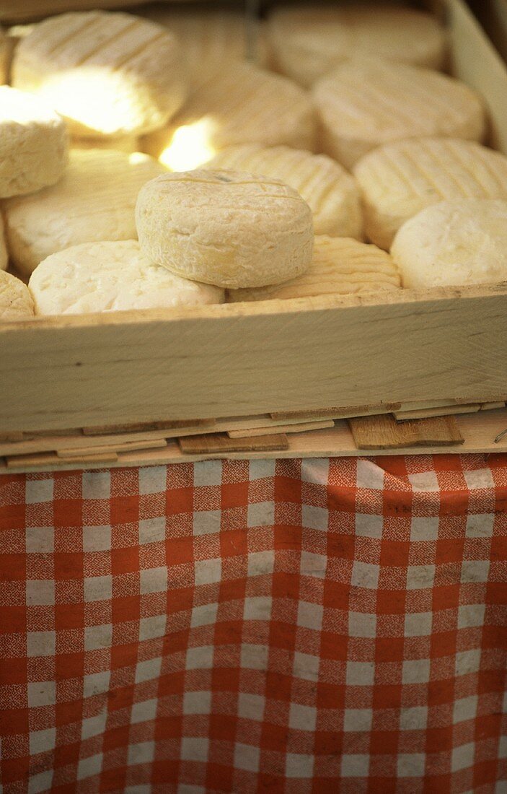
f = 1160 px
**Report the depth value at the cheese with ridged top at [111, 281].
A: 117 mm
B: 57 mm
C: 493 mm
D: 240 mm**
C

